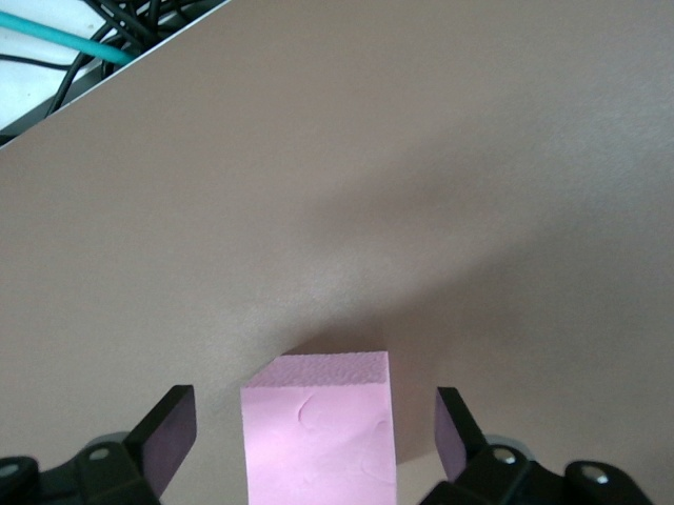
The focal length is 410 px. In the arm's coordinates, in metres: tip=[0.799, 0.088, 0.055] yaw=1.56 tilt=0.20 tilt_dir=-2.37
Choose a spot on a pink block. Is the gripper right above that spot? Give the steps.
Pink block: at (317, 409)
Where the gripper would land: (314, 411)
Error right in the picture ≈ 0.002 m
Error up in the picture ≈ 0.001 m
Picture right, in the arm's axes = (cos(yaw), sin(yaw)) = (cos(1.56), sin(1.56)) = (0.011, 1.000)
Picture up, in the arm's axes = (-sin(yaw), cos(yaw)) = (-1.000, 0.011)
Move = error right * picture right + error up * picture up = 0.002 * (0.011, 1.000) + 0.001 * (-1.000, 0.011) = (-0.001, 0.002) m
Target = tip + move = (0.799, 0.088) + (-0.001, 0.002) = (0.798, 0.090) m
Distance to move = sqrt((-0.001)^2 + 0.002^2) = 0.002 m
Lined up (within 0.02 m)? 0.002 < 0.02, so yes
